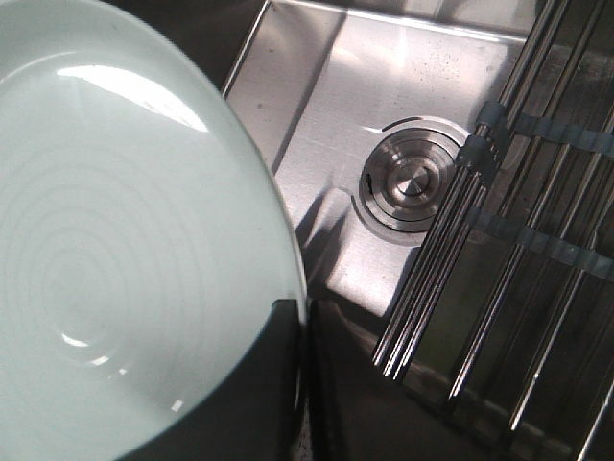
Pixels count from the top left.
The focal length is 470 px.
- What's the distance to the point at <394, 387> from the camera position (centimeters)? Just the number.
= 7.8
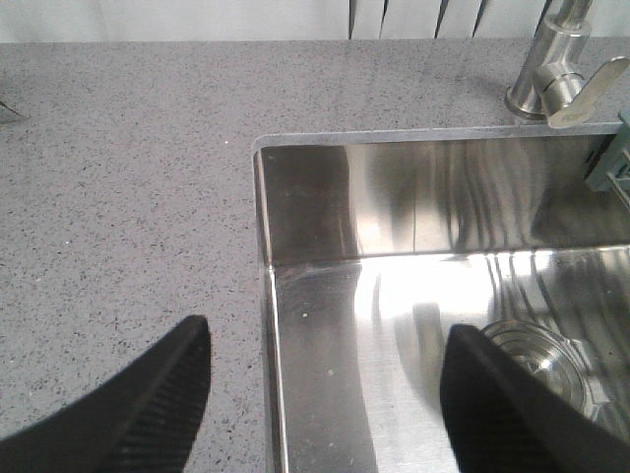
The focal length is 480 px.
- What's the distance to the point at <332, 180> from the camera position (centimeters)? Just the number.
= 50.2
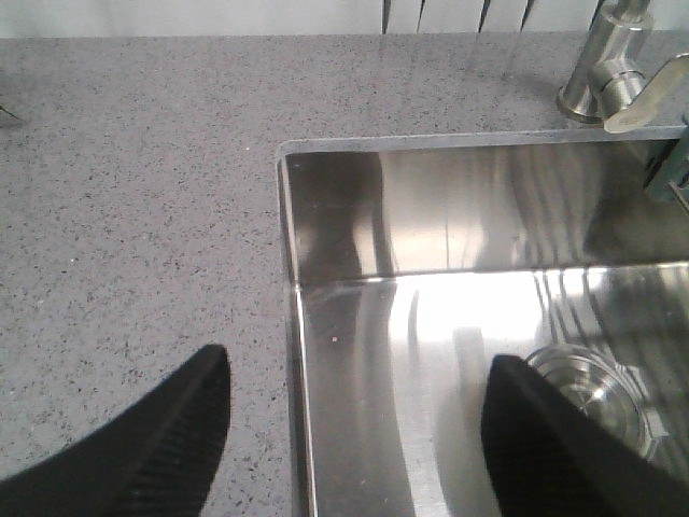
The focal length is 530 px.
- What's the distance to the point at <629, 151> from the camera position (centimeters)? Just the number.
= 49.3
